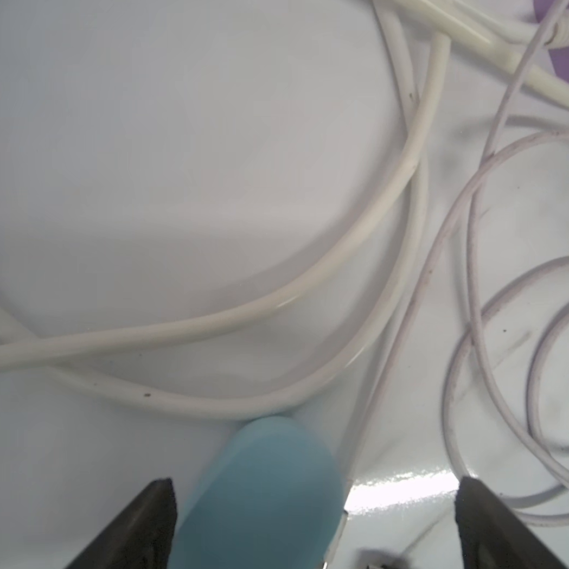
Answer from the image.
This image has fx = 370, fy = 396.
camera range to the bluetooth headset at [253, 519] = 95mm
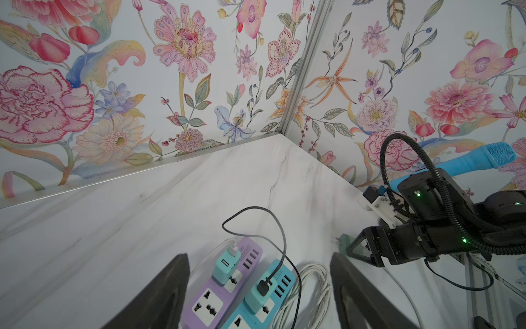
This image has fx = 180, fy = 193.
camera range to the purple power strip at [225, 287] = 294mm
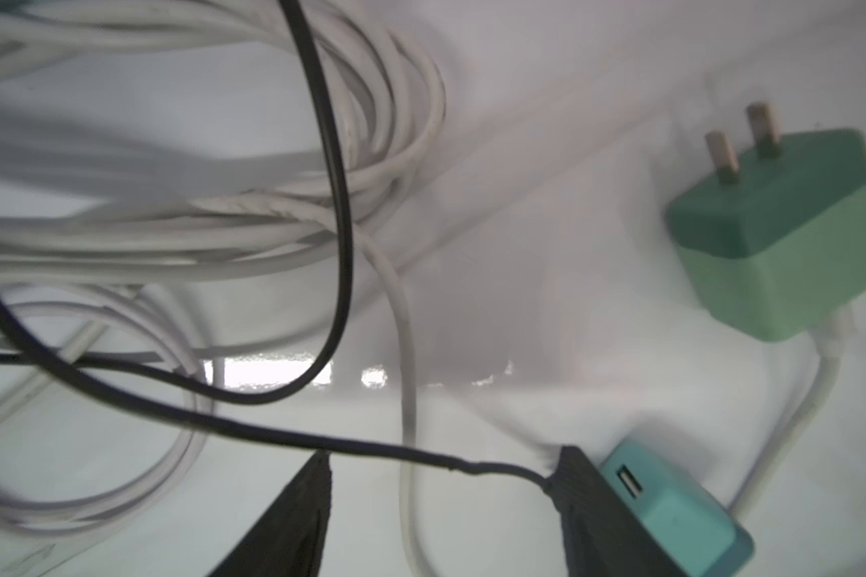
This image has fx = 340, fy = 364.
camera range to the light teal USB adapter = 118mm
